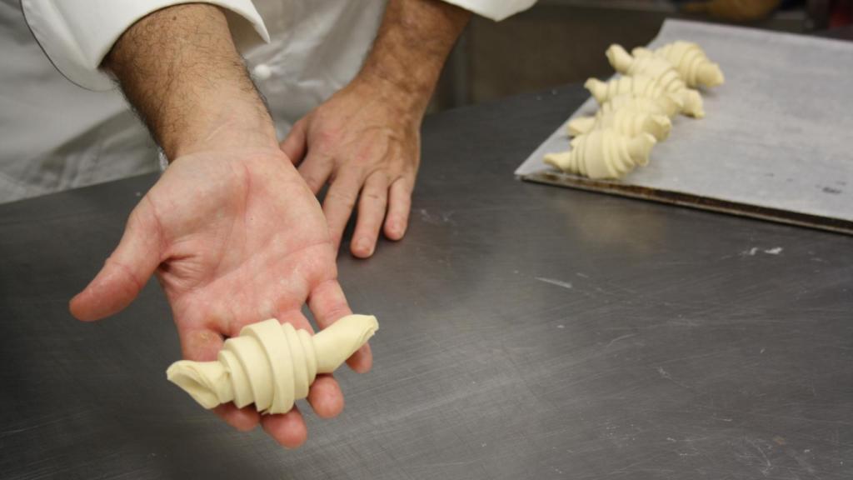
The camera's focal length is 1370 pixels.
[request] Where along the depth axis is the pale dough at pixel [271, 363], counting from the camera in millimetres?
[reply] 786
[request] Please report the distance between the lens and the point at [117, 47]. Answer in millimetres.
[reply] 998
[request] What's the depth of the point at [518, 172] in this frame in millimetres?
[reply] 1176
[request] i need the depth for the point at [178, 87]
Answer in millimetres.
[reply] 945
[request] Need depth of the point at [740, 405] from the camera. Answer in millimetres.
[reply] 869
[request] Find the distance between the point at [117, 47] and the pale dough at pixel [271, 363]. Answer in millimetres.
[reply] 329
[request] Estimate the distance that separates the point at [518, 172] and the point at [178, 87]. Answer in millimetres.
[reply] 344
